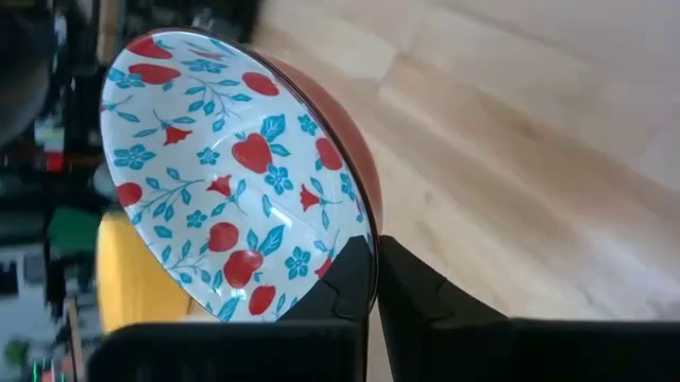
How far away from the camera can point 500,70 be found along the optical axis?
0.809ft

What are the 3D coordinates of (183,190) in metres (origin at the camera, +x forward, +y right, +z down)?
(0.160, -0.074, -0.002)

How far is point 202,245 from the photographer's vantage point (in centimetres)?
16.1

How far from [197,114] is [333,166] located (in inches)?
2.52

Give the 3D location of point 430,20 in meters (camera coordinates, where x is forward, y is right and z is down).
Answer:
(0.288, 0.074, -0.147)

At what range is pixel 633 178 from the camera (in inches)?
7.64

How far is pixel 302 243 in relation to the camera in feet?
0.499

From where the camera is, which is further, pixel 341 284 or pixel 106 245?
pixel 106 245

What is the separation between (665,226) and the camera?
0.185 m

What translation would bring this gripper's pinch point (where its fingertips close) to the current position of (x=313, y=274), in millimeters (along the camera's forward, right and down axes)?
(37, -22, 15)

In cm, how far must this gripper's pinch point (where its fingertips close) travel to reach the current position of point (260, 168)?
7.2

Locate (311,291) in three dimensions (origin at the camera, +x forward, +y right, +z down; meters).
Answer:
(0.069, -0.006, 0.020)

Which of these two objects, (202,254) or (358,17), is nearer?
(202,254)

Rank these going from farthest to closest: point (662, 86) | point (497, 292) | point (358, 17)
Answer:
point (358, 17), point (497, 292), point (662, 86)

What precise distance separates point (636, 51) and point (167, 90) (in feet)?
0.804

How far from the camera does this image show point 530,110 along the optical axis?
233mm

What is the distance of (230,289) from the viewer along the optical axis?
15.7 centimetres

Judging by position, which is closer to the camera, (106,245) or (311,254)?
(311,254)

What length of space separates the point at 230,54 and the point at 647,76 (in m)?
0.220

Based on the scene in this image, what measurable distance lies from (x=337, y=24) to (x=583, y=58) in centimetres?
24.8

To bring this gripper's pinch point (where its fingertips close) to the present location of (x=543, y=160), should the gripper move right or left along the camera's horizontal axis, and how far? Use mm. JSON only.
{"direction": "right", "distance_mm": 124}

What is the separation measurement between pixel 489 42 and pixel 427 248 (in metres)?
0.169

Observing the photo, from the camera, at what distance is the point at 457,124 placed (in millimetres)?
274

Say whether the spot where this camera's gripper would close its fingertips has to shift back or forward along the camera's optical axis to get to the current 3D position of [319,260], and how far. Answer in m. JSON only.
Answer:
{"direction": "forward", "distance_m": 0.037}

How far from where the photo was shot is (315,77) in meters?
0.407

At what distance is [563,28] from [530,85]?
1.48 inches

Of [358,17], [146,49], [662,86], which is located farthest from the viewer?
[358,17]
